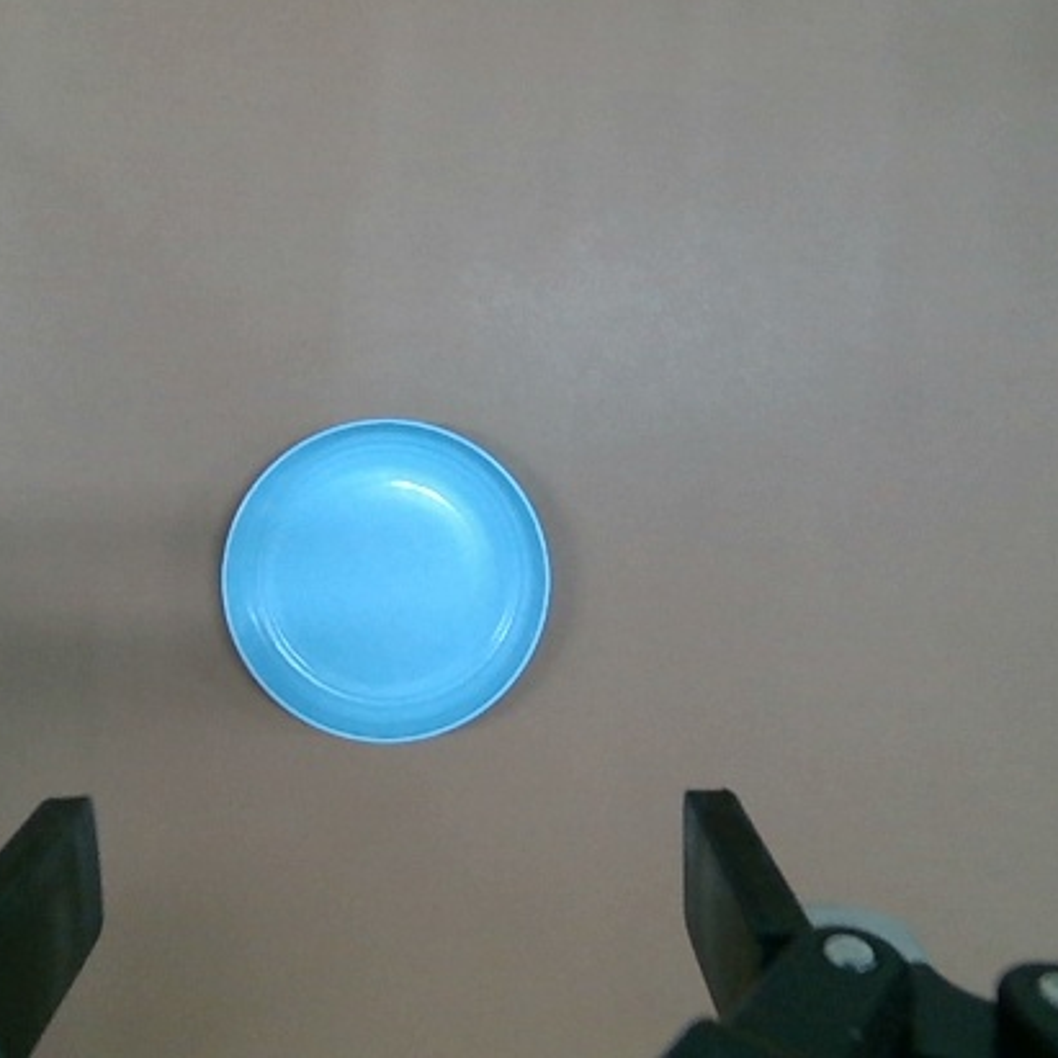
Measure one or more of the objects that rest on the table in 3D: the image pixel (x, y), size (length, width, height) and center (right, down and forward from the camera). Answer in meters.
1. blue plate: [384, 580], [0.193, 0.193, 0.018], [-0.088, 0.032, 0.619] m

